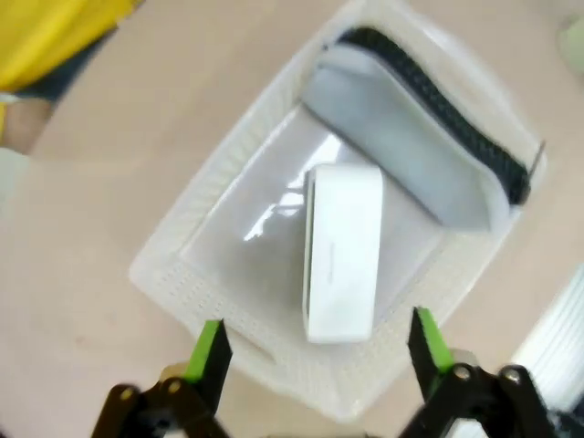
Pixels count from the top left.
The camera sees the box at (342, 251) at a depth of 24.1 cm.
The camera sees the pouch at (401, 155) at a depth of 25.2 cm.
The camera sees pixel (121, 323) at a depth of 30.0 cm.
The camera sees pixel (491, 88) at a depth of 29.4 cm.
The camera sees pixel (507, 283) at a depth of 31.9 cm.
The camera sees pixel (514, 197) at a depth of 20.9 cm.
